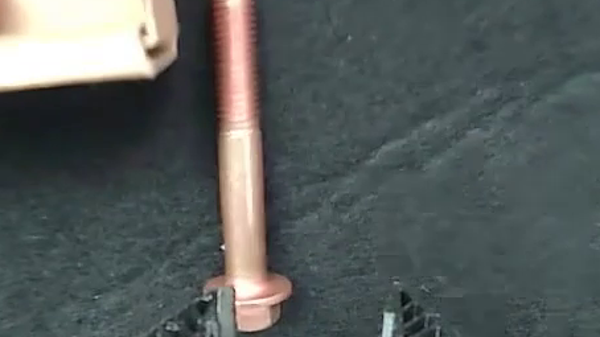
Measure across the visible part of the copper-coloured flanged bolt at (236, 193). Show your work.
Real size ≈ 8.2 cm
Edges: (212, 8), (254, 330)
Apparent size = √((254 - 212)² + (330 - 8)²) = 325 px
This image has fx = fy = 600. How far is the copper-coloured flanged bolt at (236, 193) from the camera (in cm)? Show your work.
Distance = focal length × real size / apparent size = 600 × 8.2 / 325 = 15.1 cm
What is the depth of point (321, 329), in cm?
16.4
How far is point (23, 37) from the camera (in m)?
0.148
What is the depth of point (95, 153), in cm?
15.6
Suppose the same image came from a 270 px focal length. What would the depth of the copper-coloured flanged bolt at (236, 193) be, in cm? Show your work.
Distance = focal length × real size / apparent size = 270 × 8.2 / 325 = 6.8 cm
